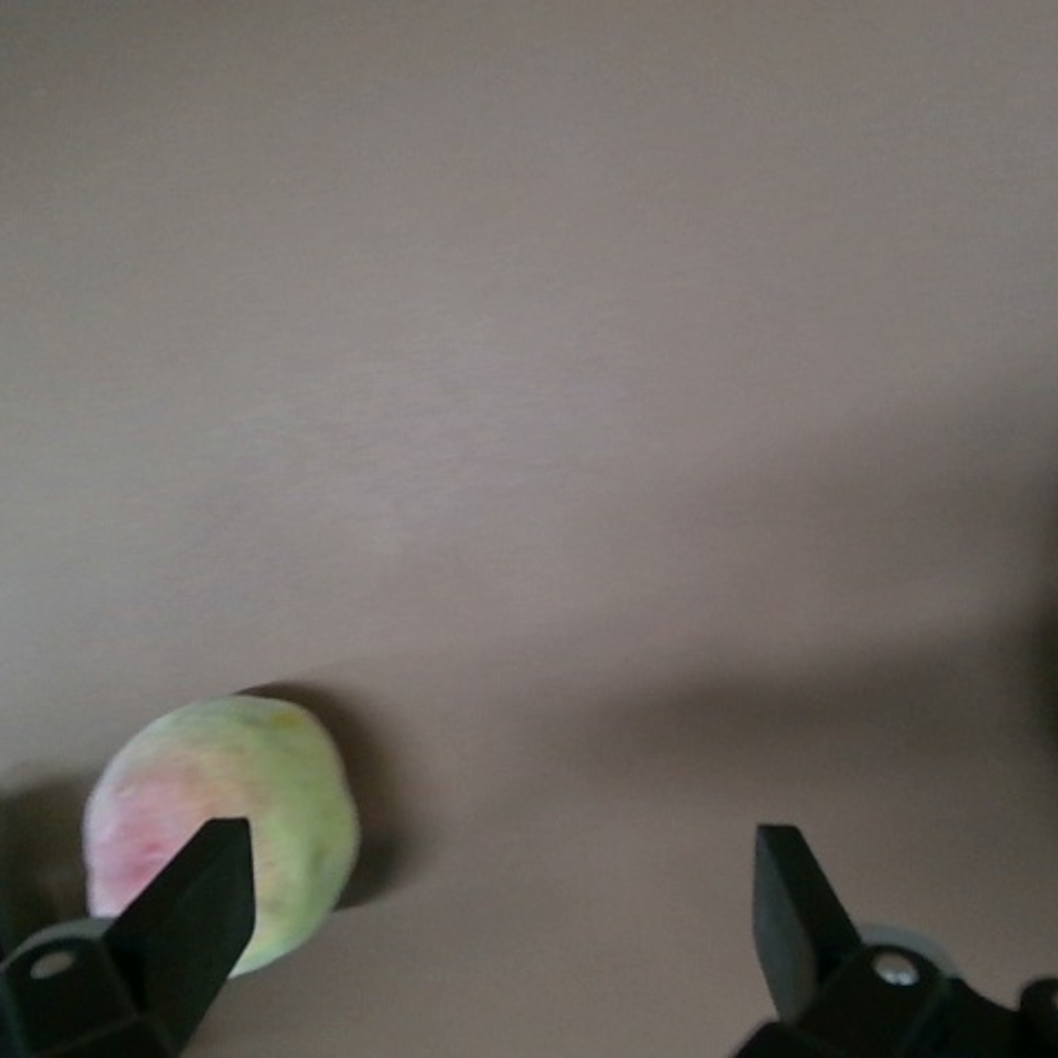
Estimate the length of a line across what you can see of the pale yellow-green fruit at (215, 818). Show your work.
Actual size ~ 7.6 cm
Opposite edges: (104, 770), (347, 876)
Size in pixels = sqrt((347 - 104)**2 + (876 - 770)**2) = 265 px
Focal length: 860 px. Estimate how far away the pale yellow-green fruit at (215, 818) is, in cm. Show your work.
Distance from the camera = focal length * actual size / size in pixels = 860 * 7.6 / 265 = 24.7 cm
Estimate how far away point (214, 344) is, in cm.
27.6
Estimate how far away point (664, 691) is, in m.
0.260
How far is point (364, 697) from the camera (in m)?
0.280
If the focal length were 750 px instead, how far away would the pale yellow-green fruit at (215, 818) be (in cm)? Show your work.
Distance from the camera = focal length * actual size / size in pixels = 750 * 7.6 / 265 = 21.5 cm
